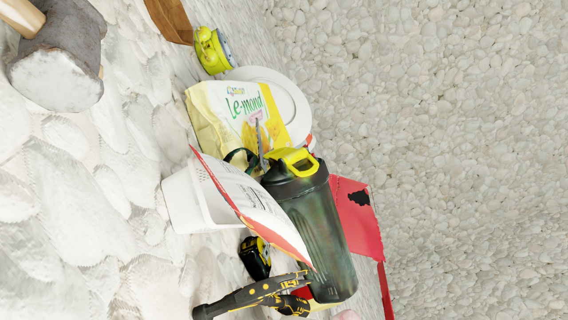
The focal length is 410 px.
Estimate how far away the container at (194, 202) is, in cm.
48.7
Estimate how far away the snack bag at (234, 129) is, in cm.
68.6
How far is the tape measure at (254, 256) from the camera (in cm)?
61.6
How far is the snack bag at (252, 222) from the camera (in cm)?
43.4
